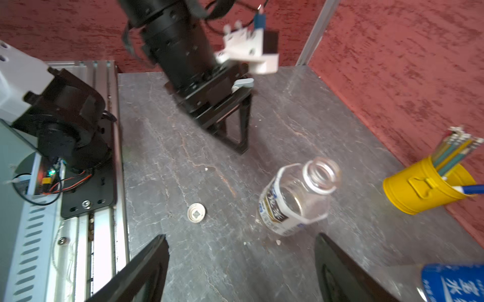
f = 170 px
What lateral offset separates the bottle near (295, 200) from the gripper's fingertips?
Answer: 2 inches right
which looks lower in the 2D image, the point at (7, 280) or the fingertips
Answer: the point at (7, 280)
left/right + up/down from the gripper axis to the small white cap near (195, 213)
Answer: 3 inches left, 6 inches down
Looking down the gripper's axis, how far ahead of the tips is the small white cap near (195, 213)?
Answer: around 6 inches
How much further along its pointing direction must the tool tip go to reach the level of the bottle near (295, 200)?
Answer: around 3 inches
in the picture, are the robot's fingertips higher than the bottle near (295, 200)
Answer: no
